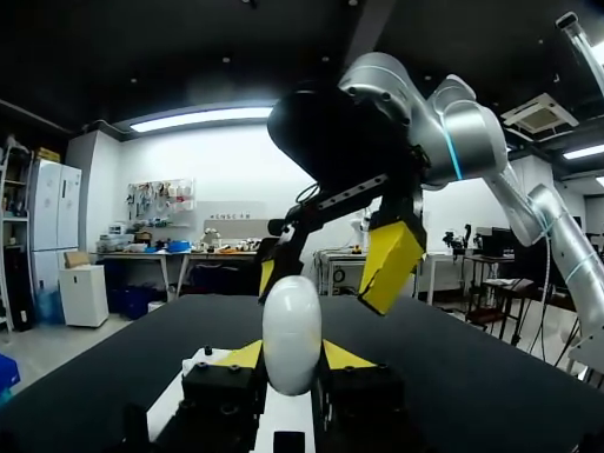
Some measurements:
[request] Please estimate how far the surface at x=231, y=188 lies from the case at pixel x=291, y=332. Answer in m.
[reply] I get 3.22 m.
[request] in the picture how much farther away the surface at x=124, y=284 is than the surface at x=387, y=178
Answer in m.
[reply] I'd say 2.55 m.
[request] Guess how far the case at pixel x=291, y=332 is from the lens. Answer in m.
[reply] The camera is 0.08 m from the case at pixel x=291, y=332.
